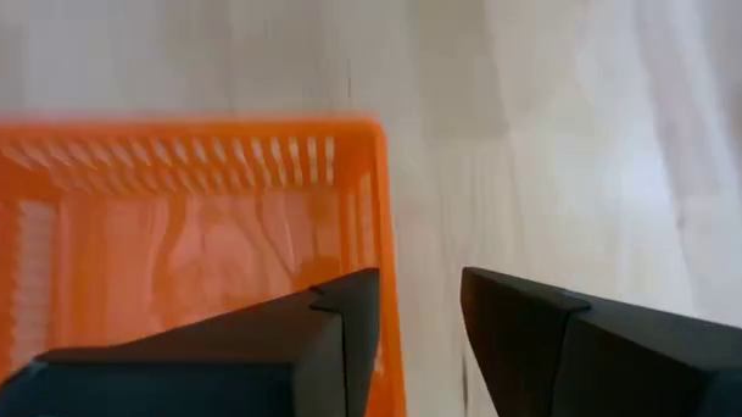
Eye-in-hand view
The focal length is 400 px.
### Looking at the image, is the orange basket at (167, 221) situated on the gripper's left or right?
left

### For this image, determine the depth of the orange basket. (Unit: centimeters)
17.5

